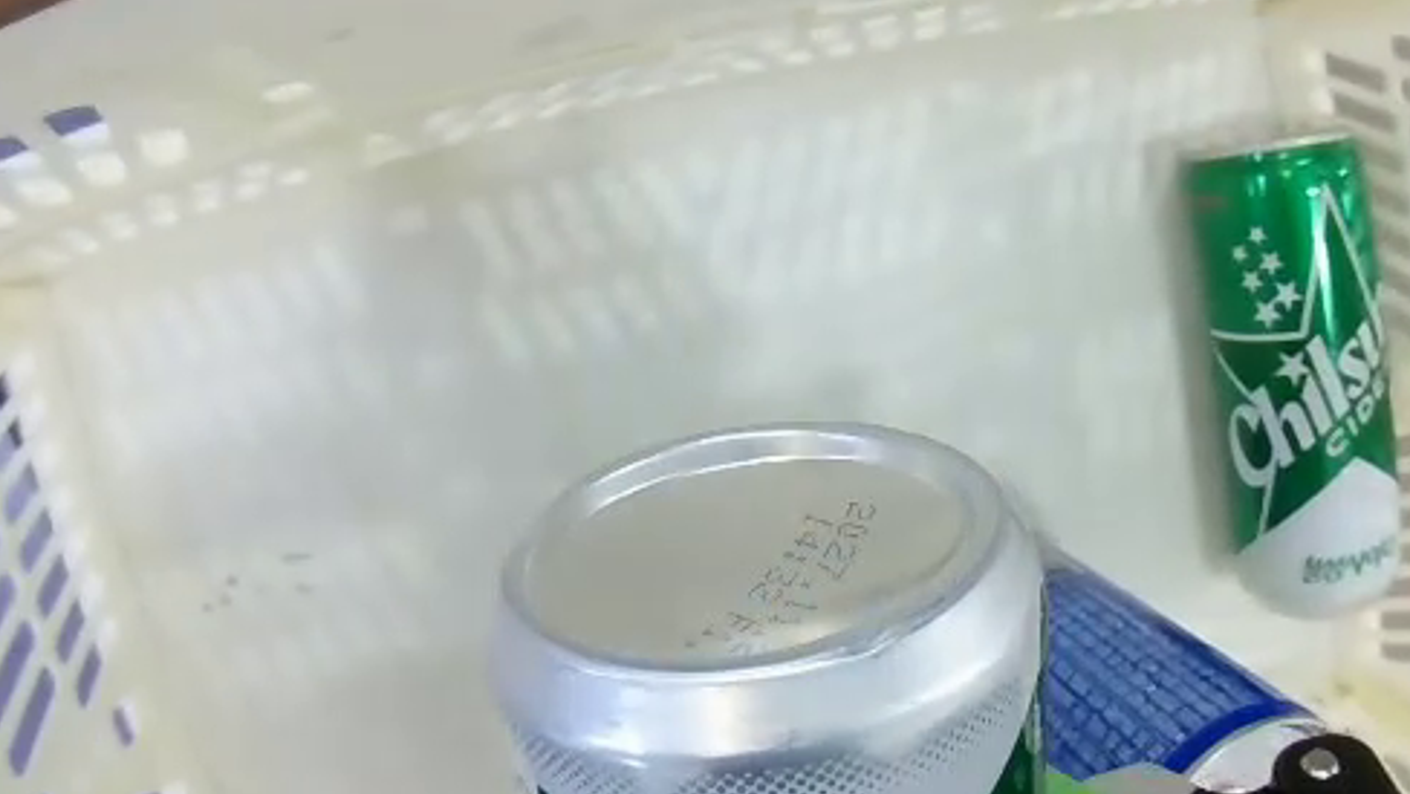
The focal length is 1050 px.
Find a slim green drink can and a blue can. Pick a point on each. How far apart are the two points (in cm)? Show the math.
Slim green drink can: pixel (767, 752), depth ≈ 8.0 cm
Blue can: pixel (1145, 679), depth ≈ 19.1 cm
Offset in the image plane ≈ 8.3 cm
Depth offset = 19.1 − 8.0 = 11.1 cm
Total distance = √(offset in the image plane² + depth offset²) = √(8.3² + 11.1²) = 13.9 cm
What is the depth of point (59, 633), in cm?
21.5
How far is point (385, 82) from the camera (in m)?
0.14
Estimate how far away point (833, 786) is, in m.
0.08
